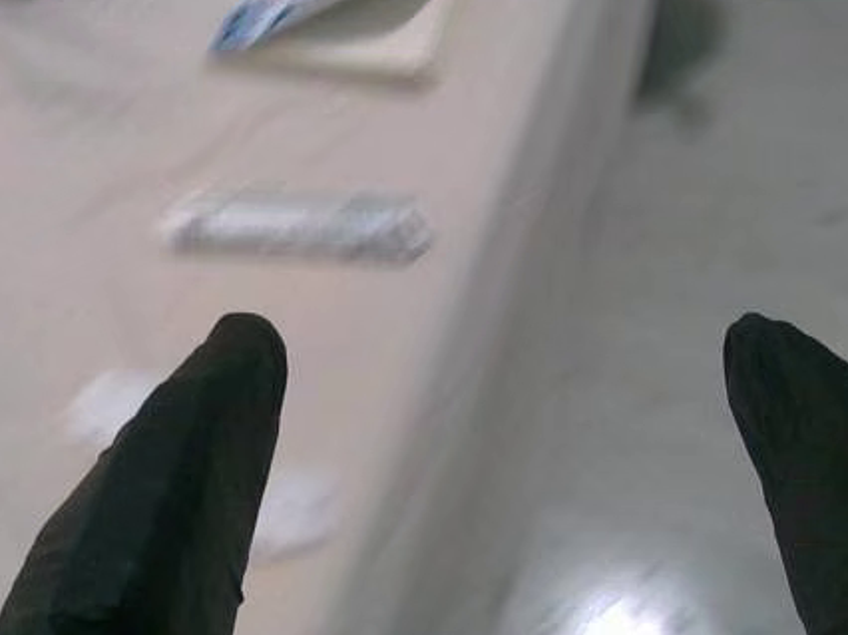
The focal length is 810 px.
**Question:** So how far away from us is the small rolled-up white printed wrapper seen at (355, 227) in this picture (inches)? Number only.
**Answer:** 19

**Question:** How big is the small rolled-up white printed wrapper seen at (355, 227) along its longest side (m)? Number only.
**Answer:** 0.17

